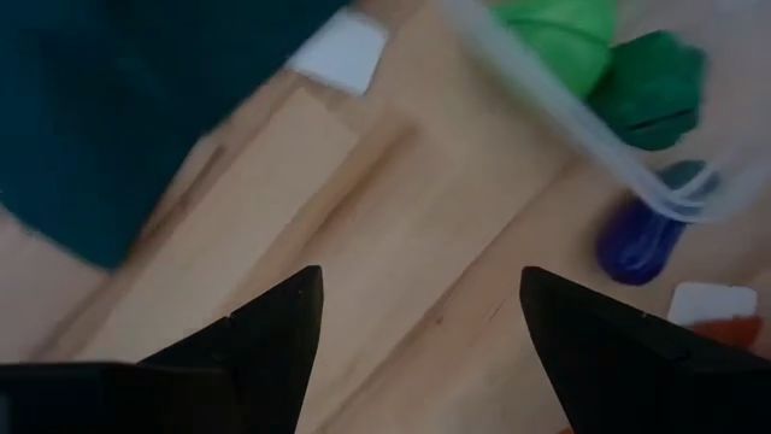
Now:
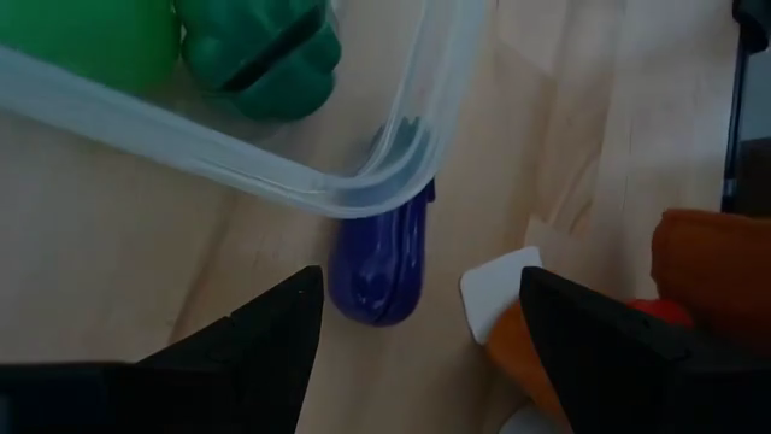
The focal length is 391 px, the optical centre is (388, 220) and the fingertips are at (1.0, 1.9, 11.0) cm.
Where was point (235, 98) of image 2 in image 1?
[625, 132]
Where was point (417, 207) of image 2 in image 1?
[678, 227]
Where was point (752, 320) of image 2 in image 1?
out of view
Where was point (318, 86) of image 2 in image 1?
[671, 139]
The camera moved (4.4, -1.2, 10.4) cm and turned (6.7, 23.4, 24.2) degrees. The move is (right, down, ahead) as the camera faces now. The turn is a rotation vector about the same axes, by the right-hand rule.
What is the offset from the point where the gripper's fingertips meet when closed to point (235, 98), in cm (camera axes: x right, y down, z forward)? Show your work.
In image 1: (625, 132)
Lens distortion: small
Corrected for the turn = (625, 132) rotated by (-6.7, -23.4, -24.2) degrees = (405, 140)
Shift in x = 405 - 235 = 170 px
Pixels from centre = 405 - 388 = 17 px
Depth = (focal length * move right - pixels from centre * move ahead) / shift = (391 * 4.4 - 17 * 10.4) / 170 = (1720.4 - 176.8) / 170 = 1543.6 / 170 = 9.1 cm
Right of the camera = (x - centre x) * depth / focal length = (235 - 388) * 9.1 / 391 = -3.6 cm
Down from the camera = (y - centre y) * depth / focal length = (98 - 220) * 9.1 / 391 = -2.8 cm
Offset = (right, down, depth) - fingertips = (-3.6, -2.8, 9.1) - (1.0, 1.9, 11.0) = (-4.6, -4.7, -1.9) cm
Between the fingers? no
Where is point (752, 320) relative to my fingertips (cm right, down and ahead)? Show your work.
In image 1: out of view, so can't triangulate
Depth by eye: about 16.1 cm
Right of the camera: about 15.2 cm
Down from the camera: about 4.1 cm
Offset = (right, down, depth) - fingertips = (15.2, 4.1, 16.1) - (1.0, 1.9, 11.0) = (14.2, 2.2, 5.1) cm
Between the fingers? no
